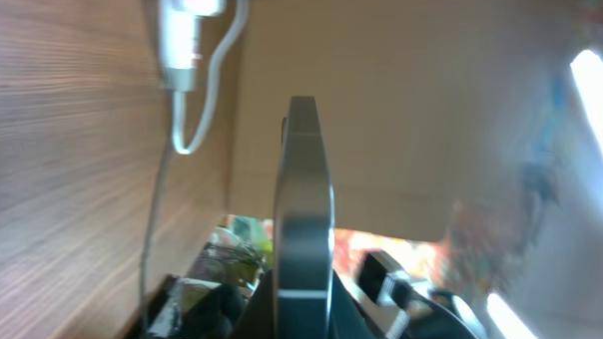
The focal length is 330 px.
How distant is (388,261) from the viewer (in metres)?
0.322

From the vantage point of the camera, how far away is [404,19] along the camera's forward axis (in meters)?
0.767

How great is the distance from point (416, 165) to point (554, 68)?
1.291 feet

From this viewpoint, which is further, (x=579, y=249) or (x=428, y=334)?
(x=579, y=249)

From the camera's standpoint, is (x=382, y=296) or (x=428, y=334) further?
(x=428, y=334)

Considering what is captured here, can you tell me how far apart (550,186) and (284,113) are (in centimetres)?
236.6

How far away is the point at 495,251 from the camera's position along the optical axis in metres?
2.504

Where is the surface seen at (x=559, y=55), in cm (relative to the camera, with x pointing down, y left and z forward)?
(-27.4, -61.8, 77.1)

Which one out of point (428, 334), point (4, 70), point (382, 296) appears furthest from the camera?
point (428, 334)

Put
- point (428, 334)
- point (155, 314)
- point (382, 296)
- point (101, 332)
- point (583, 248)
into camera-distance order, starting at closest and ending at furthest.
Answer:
point (382, 296)
point (428, 334)
point (101, 332)
point (155, 314)
point (583, 248)

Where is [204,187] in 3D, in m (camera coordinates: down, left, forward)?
(0.040, 0.209, 0.694)

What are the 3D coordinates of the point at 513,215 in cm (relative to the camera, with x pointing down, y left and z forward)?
(34.8, -158.7, 240.4)

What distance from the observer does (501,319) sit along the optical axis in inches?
90.91

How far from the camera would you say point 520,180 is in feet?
7.620

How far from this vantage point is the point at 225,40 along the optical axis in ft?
2.106

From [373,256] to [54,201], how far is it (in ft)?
0.983

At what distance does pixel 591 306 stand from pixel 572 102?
165.2cm

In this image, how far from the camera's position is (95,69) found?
0.299 meters

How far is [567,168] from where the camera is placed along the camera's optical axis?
2.265m

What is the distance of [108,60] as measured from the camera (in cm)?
31.6

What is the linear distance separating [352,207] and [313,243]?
88.6 cm

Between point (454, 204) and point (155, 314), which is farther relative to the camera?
point (454, 204)

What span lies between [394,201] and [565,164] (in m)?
2.086
